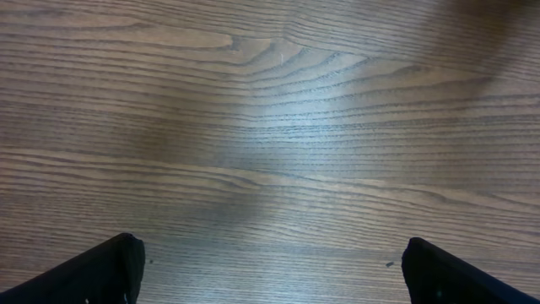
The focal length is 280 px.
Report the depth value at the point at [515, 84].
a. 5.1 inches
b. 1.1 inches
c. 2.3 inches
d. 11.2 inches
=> d
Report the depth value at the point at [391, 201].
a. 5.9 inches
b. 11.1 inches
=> b
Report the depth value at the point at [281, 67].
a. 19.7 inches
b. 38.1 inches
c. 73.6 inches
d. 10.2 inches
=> d
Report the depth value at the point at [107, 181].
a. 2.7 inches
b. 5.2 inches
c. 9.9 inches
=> c
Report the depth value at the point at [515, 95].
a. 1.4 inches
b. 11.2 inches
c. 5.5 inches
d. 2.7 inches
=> b
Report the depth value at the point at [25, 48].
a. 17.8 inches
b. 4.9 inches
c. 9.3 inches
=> c
